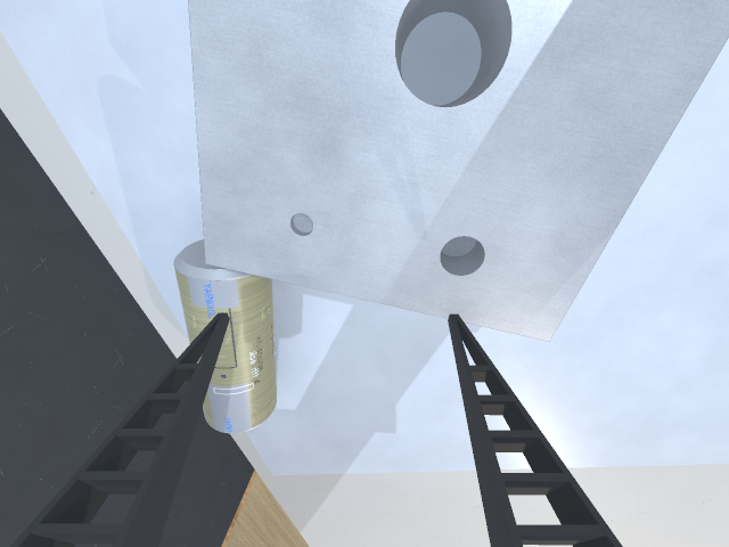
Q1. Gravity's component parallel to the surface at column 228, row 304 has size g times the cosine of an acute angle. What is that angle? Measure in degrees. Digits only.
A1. 61

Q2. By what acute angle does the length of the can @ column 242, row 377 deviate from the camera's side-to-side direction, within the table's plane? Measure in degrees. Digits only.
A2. 84

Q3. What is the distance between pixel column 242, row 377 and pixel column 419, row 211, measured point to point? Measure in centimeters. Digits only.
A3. 15.5

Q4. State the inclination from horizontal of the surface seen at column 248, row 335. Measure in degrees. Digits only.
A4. 49

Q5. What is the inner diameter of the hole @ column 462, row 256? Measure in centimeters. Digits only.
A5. 1.9

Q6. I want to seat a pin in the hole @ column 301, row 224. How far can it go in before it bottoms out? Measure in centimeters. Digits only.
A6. 0.4

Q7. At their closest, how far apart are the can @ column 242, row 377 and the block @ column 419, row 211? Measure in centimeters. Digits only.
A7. 0.5

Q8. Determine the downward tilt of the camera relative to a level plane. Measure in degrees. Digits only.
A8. 61

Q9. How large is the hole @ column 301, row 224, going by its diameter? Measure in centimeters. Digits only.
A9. 1.1

